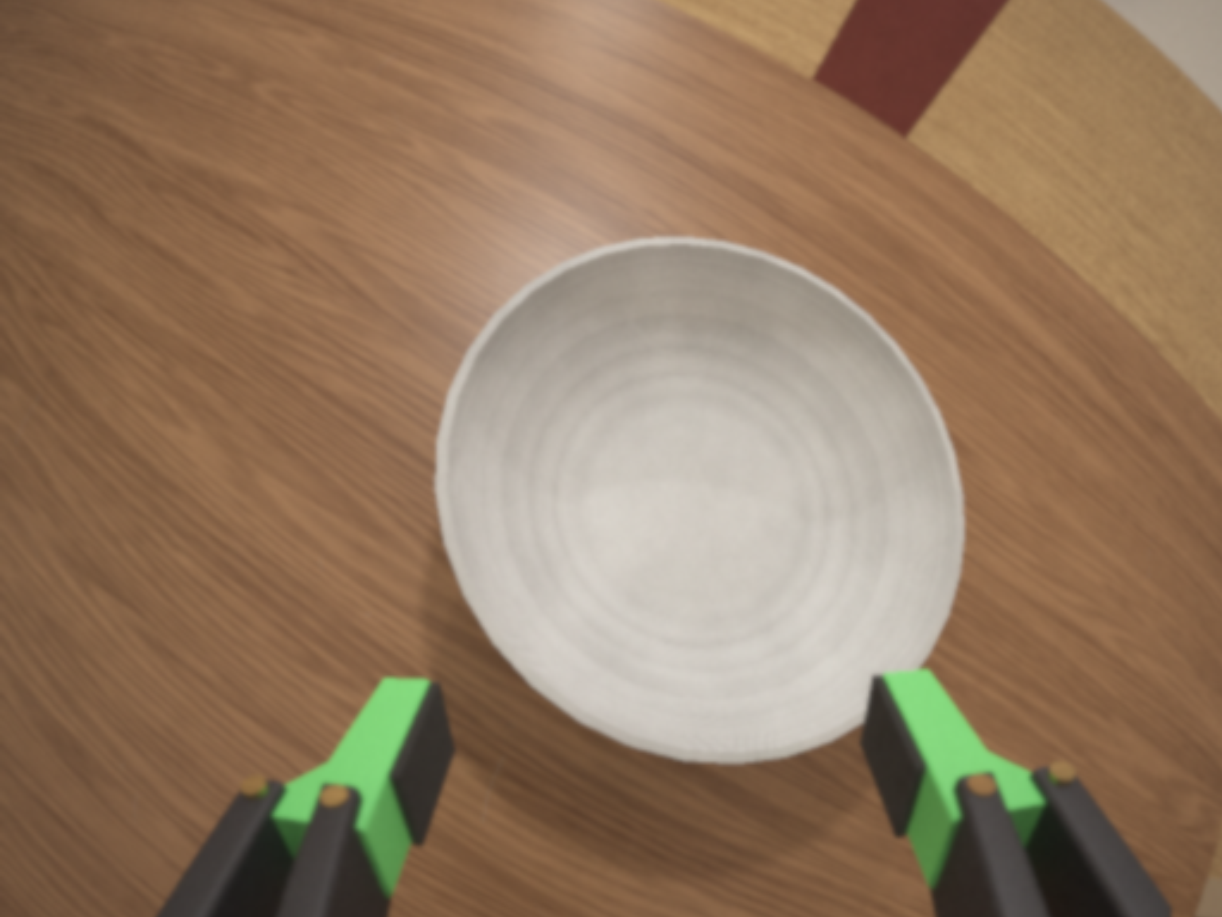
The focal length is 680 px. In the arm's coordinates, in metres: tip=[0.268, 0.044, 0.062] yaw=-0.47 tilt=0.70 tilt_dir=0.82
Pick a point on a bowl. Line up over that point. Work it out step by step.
Bowl: at (698, 497)
Going straight down, the gripper lands at: (611, 717)
Offset right in the picture ≈ 0.036 m
Offset up in the picture ≈ 0.074 m
Picture right, in the arm's axes = (cos(yaw), sin(yaw)) = (cos(-0.47), sin(-0.47)) = (0.892, -0.453)
Picture up, in the arm's axes = (-sin(yaw), cos(yaw)) = (0.453, 0.892)
Move = offset right · picture right + offset up · picture up = 0.036 · (0.892, -0.453) + 0.074 · (0.453, 0.892) = (0.066, 0.050) m
Target = tip + move = (0.268, 0.044) + (0.066, 0.050) = (0.334, 0.094) m
Length of the move = √(0.066² + 0.050²) = 0.083 m
Lined up before moving (within 0.02 m)? 0.083 ≥ 0.02, so no
